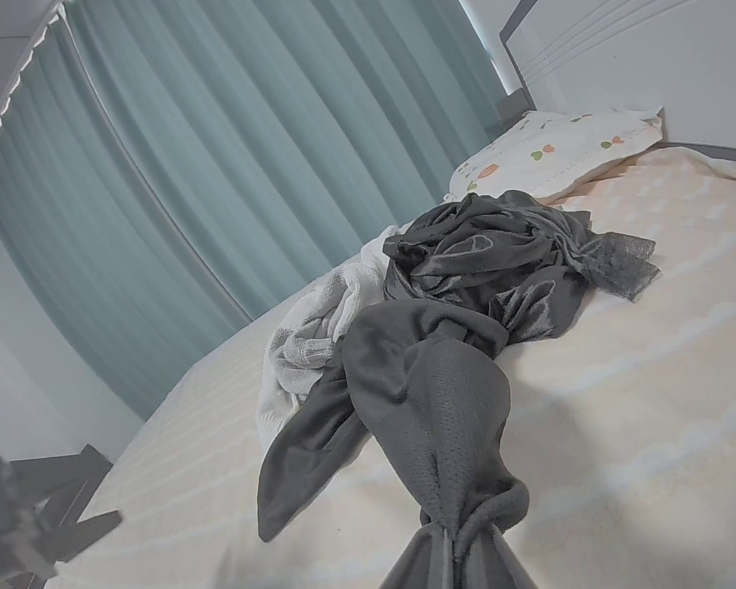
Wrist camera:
**Question:** Checking: how far is the spot at pixel (448, 66) from my camera right now?
**Answer:** 130.6 cm

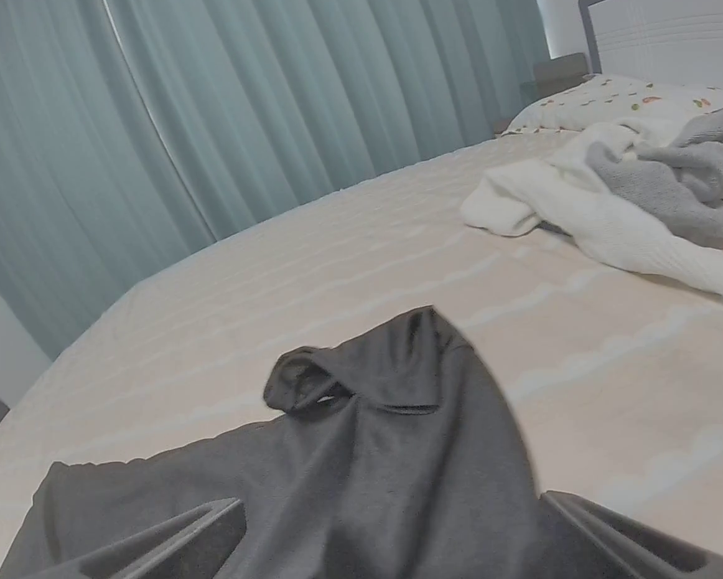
**Question:** Checking: how far is the spot at pixel (499, 492) from my camera right now?
**Answer:** 11.0 cm

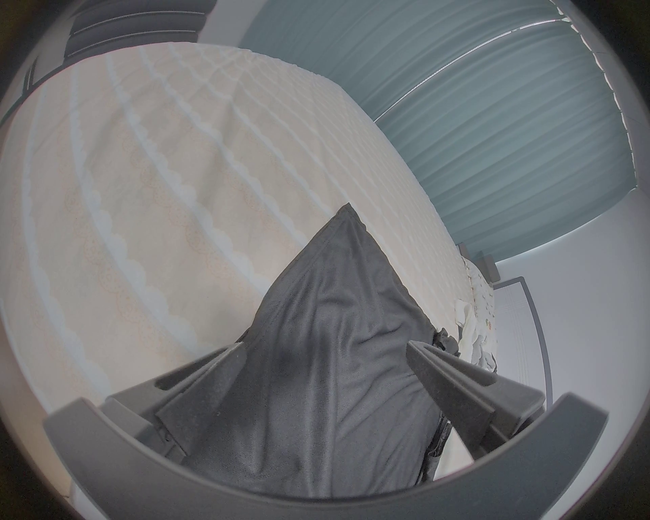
**Question:** Checking: how far is the spot at pixel (278, 360) from my camera right now?
**Answer:** 13.9 cm

